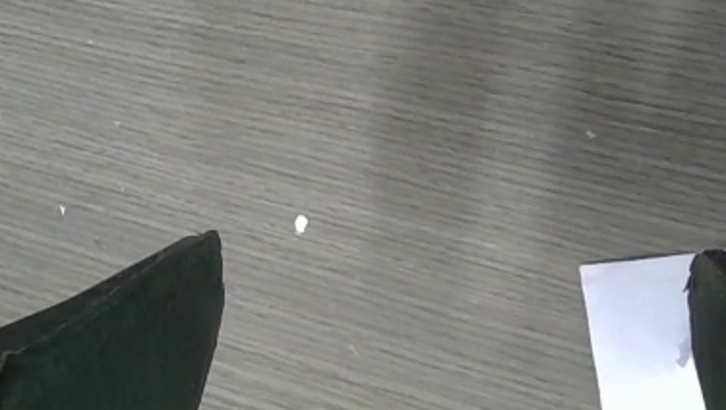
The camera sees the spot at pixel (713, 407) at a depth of 13.0 cm.
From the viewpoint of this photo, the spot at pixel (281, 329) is 24.3 cm away.
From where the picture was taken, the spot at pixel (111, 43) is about 23.8 cm away.
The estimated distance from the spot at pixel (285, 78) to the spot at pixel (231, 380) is 9.4 cm.
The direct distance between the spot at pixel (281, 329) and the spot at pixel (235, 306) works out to 1.6 cm.
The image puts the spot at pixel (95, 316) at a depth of 10.9 cm.
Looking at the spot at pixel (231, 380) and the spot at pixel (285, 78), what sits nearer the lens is the spot at pixel (285, 78).
